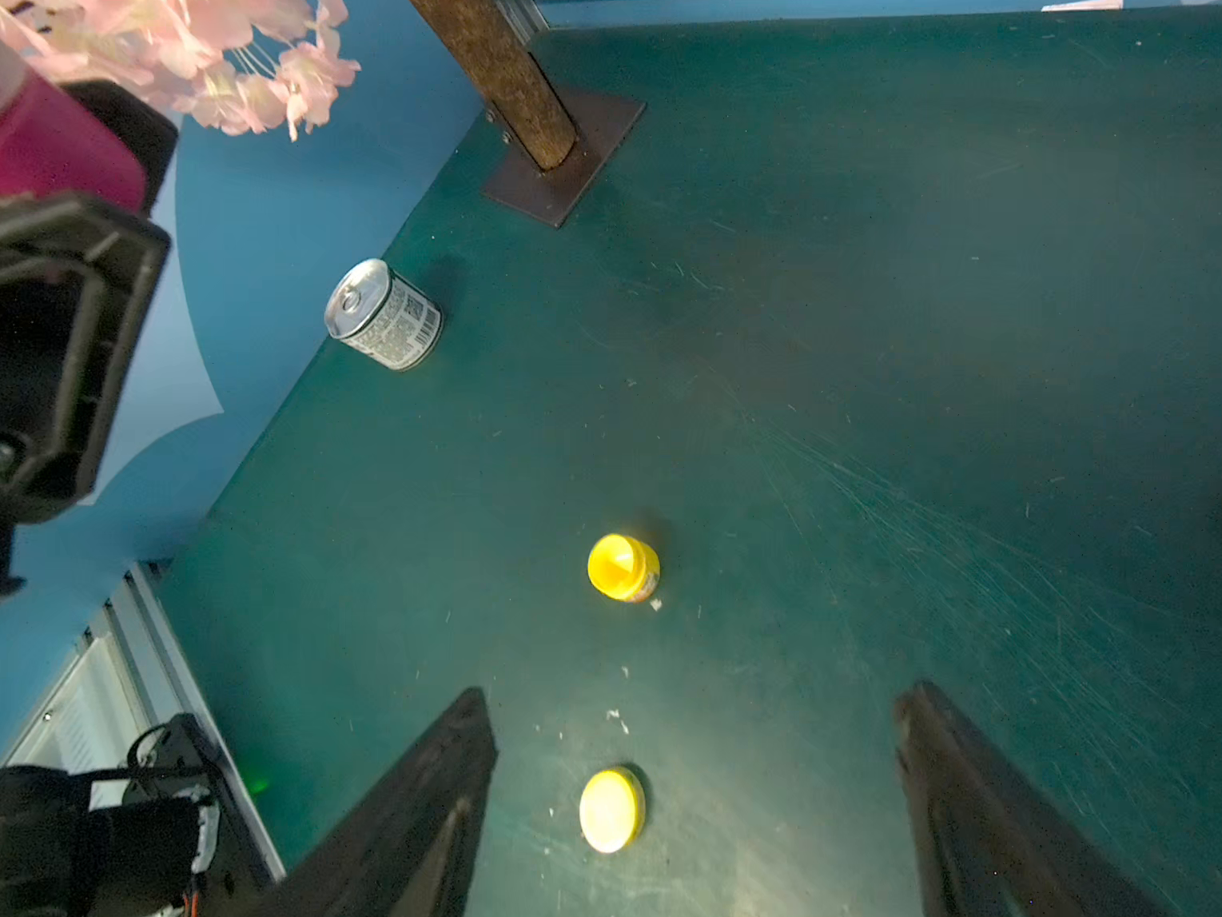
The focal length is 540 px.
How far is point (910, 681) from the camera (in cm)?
25.9
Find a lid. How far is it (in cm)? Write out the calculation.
Position in the image: (356, 300)
Edges: (328, 330), (386, 264)
Apparent span = sqrt((386 - 328)^2 + (330 - 264)^2) = 88 px
Actual span: about 7.5 cm
Depth = focal length * actual span / apparent span = 540 * 7.5 / 88 = 46.0 cm
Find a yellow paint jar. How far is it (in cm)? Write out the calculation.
Position in the image: (622, 560)
Edges: (589, 556), (658, 580)
Apparent span = sqrt((658 - 589)^2 + (580 - 556)^2) = 73 px
Actual span: about 4.3 cm
Depth = focal length * actual span / apparent span = 540 * 4.3 / 73 = 31.8 cm
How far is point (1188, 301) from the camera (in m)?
0.276
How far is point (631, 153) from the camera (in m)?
0.501
